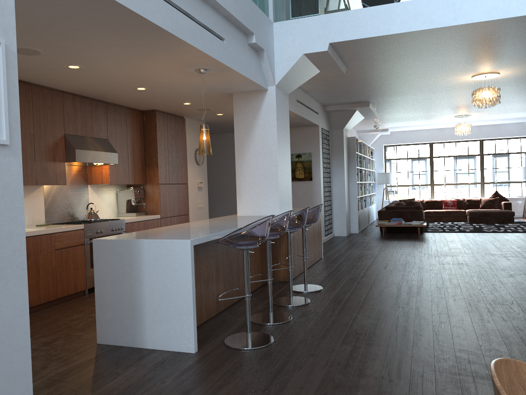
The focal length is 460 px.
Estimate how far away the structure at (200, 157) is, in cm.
833.1
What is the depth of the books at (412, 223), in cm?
1046.9
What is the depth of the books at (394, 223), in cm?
1061.4
